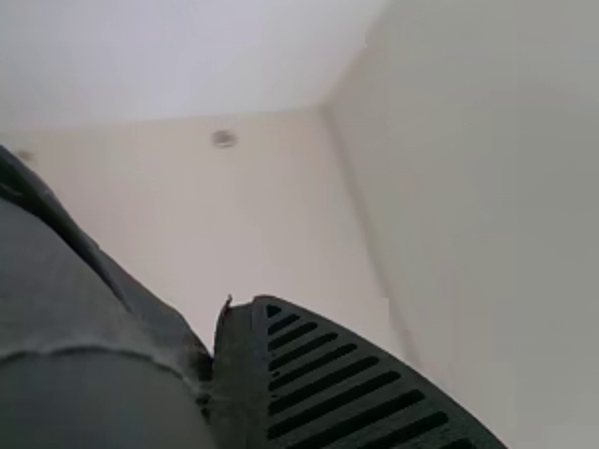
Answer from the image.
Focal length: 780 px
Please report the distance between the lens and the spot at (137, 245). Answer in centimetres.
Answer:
50.5
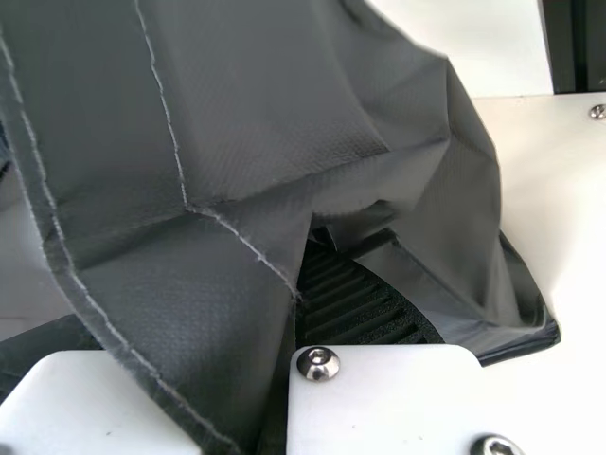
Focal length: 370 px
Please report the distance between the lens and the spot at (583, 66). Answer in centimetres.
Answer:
29.6
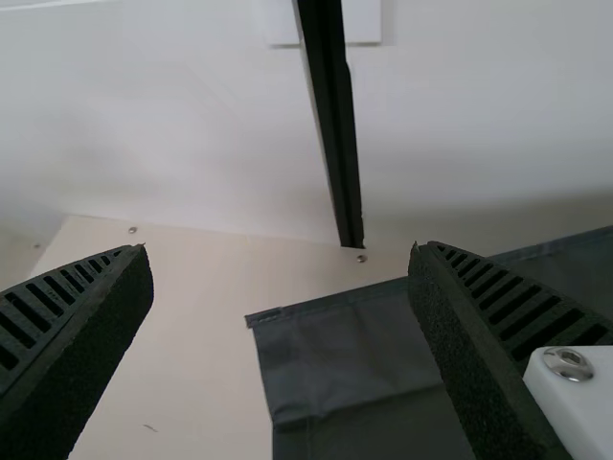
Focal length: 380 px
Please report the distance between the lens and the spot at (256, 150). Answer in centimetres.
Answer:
47.4
